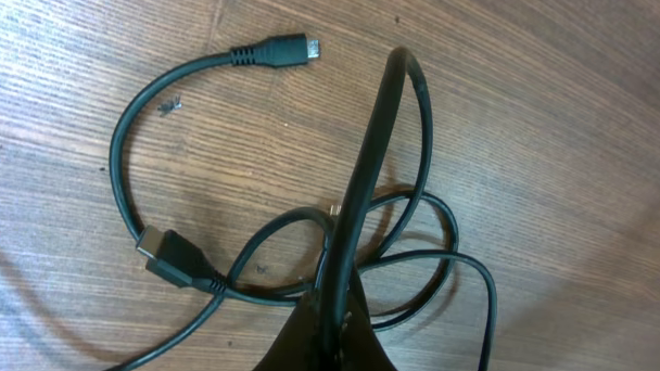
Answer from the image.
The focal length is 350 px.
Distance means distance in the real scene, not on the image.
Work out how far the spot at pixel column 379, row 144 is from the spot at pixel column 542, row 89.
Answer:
~21.1 cm
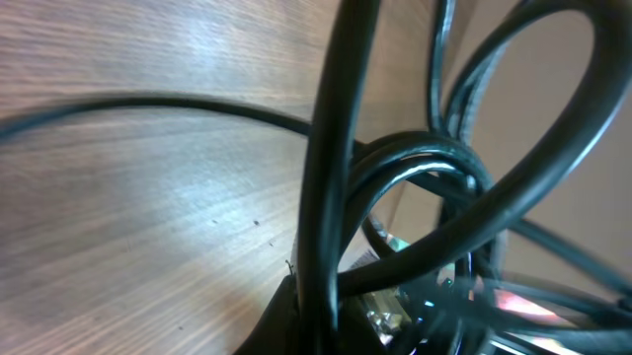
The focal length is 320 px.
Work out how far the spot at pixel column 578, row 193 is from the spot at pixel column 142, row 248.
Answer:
~85.1 cm
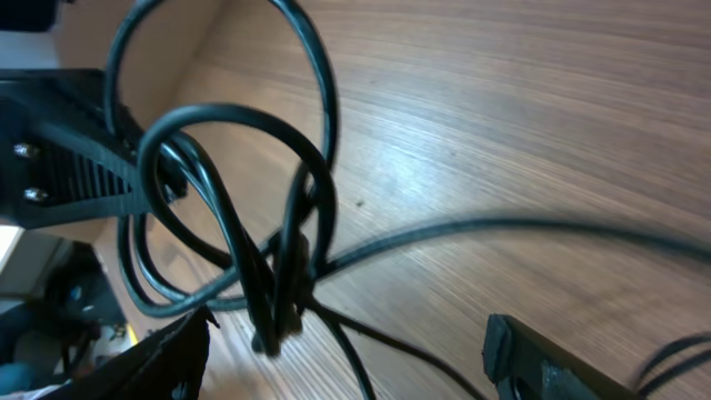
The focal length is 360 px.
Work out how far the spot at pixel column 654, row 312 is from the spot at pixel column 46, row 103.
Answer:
~39.9 cm
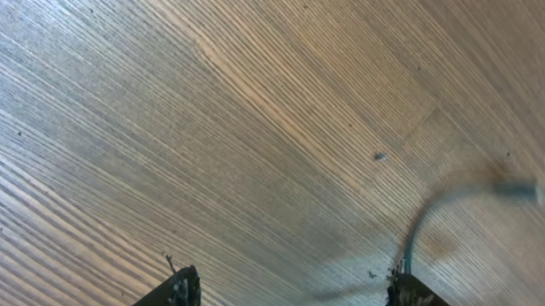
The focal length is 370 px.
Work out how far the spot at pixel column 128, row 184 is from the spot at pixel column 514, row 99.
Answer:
~31.7 cm
